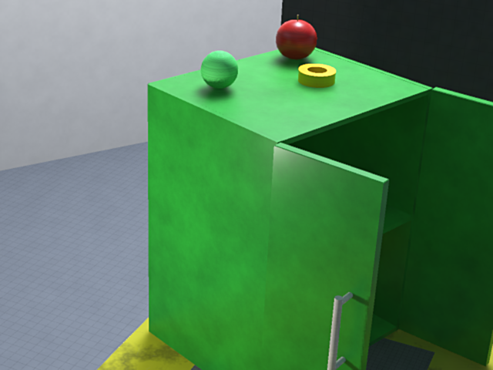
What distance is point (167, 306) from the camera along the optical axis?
1544mm

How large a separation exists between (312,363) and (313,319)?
7.3cm

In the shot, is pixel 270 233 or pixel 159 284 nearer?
pixel 270 233

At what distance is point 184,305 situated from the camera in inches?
59.26

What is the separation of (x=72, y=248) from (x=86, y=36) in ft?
3.36

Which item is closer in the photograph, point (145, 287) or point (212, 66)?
point (212, 66)

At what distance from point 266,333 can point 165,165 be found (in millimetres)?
304

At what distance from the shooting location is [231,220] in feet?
4.43

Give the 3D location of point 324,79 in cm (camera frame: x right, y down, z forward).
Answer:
(12.0, -16.3, 142.4)

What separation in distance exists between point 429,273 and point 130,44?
277.9 centimetres

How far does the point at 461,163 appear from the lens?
1457mm

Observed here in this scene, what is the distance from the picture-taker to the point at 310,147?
1.67m

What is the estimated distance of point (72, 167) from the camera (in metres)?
4.07

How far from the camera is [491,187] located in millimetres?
1439

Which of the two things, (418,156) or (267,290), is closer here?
(267,290)

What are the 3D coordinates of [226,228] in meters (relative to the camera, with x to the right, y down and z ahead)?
(-0.029, 0.064, 1.365)

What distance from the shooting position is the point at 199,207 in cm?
140.1
